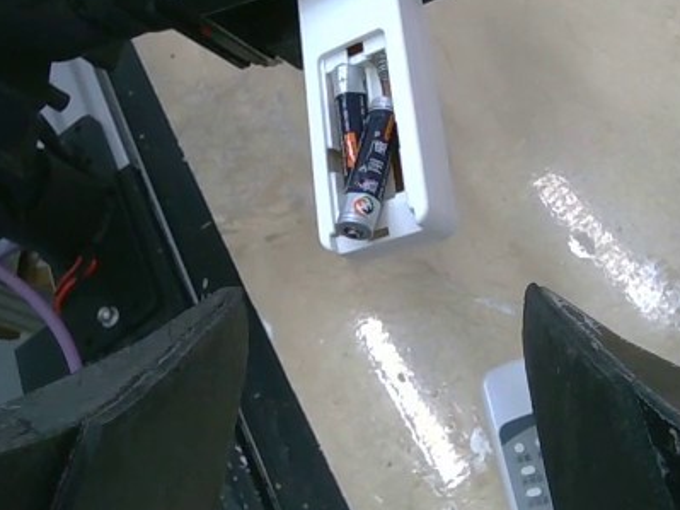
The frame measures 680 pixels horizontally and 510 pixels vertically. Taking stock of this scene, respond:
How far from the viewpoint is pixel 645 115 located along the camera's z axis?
33.9 centimetres

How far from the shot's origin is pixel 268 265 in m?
0.416

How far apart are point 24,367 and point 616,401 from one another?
18.00 inches

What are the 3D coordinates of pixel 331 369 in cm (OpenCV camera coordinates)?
(-0.4, 6.2, 37.1)

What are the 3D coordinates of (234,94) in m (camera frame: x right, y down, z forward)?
(-0.076, -0.116, 0.487)

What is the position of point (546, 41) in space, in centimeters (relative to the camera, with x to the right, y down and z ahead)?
(12.2, -12.6, 38.3)

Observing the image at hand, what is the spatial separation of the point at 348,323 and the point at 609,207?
15.2cm

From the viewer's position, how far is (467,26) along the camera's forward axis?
0.413 metres

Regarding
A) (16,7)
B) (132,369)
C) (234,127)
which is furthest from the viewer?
(234,127)

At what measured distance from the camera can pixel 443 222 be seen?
0.579 feet

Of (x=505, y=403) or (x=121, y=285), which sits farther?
(x=121, y=285)

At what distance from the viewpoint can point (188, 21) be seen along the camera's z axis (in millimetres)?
232

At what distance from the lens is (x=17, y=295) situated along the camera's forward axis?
1.631ft

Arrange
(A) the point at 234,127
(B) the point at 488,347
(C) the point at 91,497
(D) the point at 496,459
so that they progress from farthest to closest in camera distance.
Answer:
(A) the point at 234,127
(B) the point at 488,347
(D) the point at 496,459
(C) the point at 91,497

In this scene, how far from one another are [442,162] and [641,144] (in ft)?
0.660

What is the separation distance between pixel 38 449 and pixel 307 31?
0.542ft

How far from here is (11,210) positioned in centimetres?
39.6

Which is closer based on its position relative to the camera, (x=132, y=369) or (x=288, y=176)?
(x=132, y=369)

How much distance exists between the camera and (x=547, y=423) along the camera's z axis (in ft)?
0.399

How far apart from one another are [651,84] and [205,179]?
29.0 cm

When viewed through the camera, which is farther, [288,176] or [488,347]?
[288,176]

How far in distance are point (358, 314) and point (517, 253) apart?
0.093m

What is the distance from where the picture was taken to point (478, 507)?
310mm
